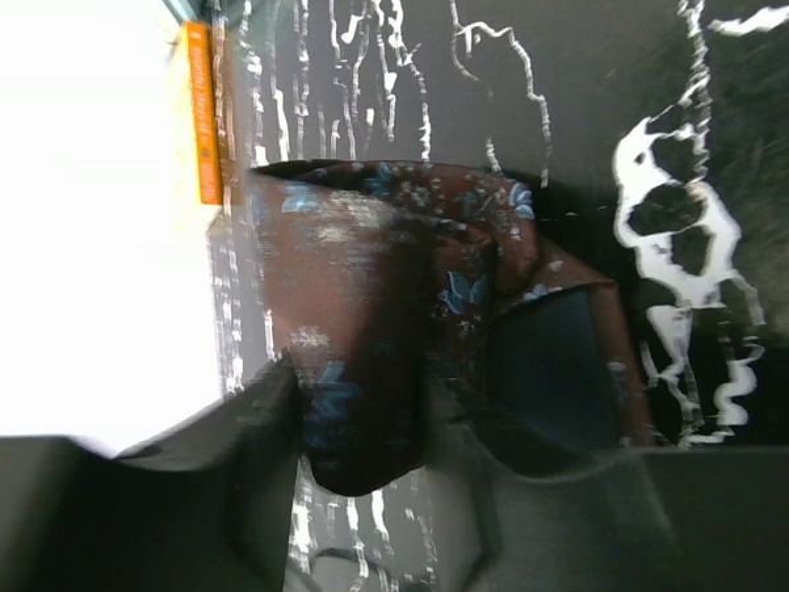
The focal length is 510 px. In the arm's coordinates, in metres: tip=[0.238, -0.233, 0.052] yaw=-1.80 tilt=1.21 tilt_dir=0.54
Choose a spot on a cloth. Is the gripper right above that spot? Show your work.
Cloth: at (393, 260)
Where the gripper would land: (482, 349)
Gap right in the image ≈ 0.029 m (as if seen from straight overhead; perspective puts the point's pixel left of the landing spot)
Gap up in the image ≈ 0.033 m
Image right, in the arm's axes = (cos(yaw), sin(yaw)) = (cos(-1.80), sin(-1.80)) = (-0.227, -0.974)
Image up, in the arm's axes = (-sin(yaw), cos(yaw)) = (0.974, -0.227)
Move = gap right × image right + gap up × image up = 0.029 × (-0.227, -0.974) + 0.033 × (0.974, -0.227) = (0.026, -0.036) m
New position = tip + move = (0.238, -0.233) + (0.026, -0.036) = (0.264, -0.269) m
Length of the move = √(0.026² + (-0.036)²) = 0.044 m
Lined up (within 0.02 m)? 0.044 ≥ 0.02, so no
